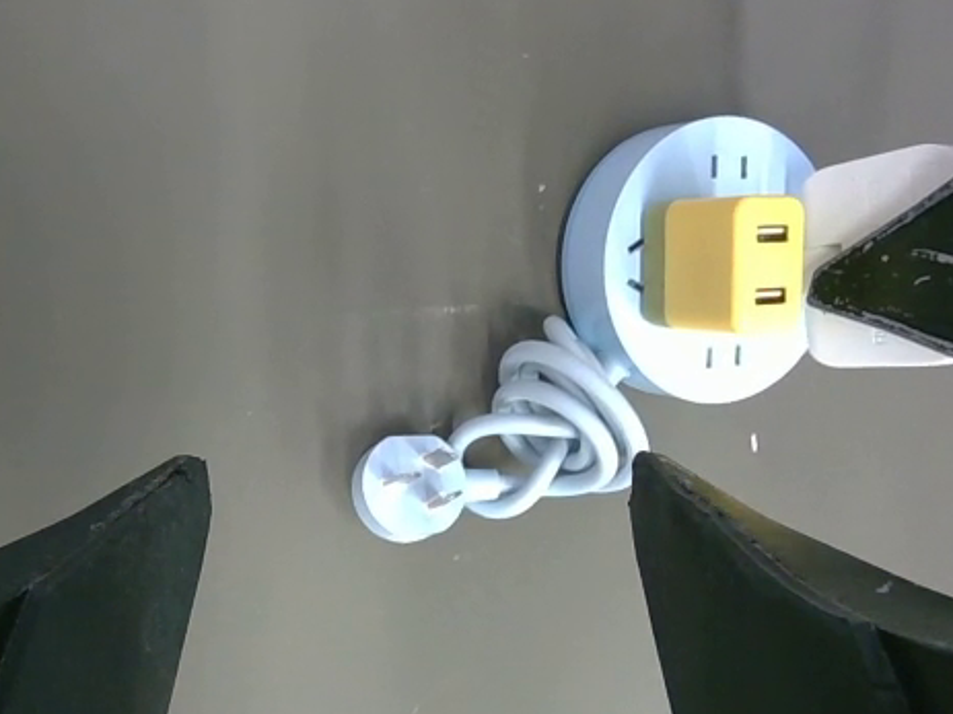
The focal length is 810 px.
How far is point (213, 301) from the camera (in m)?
0.258
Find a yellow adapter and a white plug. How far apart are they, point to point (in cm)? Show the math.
Yellow adapter: at (723, 258), depth ≈ 23.1 cm
White plug: at (857, 196), depth ≈ 24.6 cm
Difference in the image plane ≈ 5.2 cm
Depth difference = 24.6 - 23.1 = 1.5 cm
Straight-line distance = sqrt(difference in the image plane^2 + depth difference^2) = sqrt(5.2^2 + 1.5^2) = 5.4 cm
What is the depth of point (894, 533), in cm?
36.6
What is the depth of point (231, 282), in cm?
25.9
